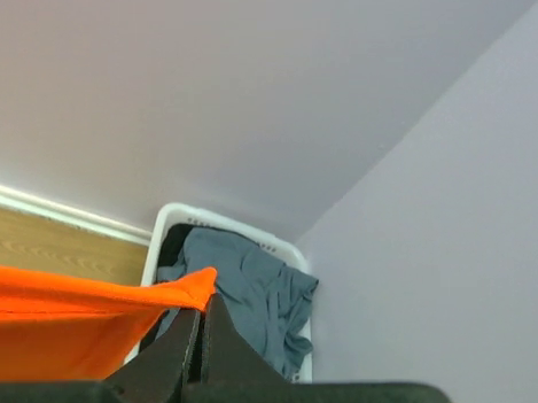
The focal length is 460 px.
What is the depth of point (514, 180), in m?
0.436
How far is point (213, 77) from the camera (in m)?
0.552
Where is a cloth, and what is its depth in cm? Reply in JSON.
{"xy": [267, 293], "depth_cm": 68.2}
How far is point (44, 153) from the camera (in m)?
0.658
